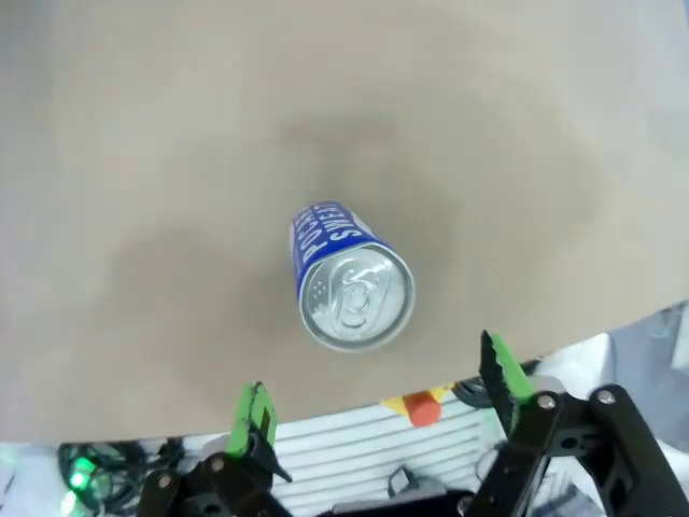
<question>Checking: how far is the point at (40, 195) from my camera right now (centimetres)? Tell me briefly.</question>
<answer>The point at (40, 195) is at a depth of 24.6 centimetres.</answer>
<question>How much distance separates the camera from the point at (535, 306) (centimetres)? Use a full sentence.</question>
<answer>The distance between the lens and the point at (535, 306) is 35.0 centimetres.</answer>
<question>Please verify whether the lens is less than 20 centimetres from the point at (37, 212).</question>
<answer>No.</answer>
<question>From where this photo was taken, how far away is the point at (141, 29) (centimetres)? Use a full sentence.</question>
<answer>The point at (141, 29) appears at a camera distance of 22.6 centimetres.</answer>
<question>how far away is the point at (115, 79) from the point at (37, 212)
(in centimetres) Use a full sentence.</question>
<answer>A straight line from the point at (37, 212) to the point at (115, 79) would be 12.8 centimetres long.</answer>
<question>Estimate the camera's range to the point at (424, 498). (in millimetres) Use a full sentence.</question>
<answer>In this image, the depth of the point at (424, 498) is roughly 75 millimetres.</answer>
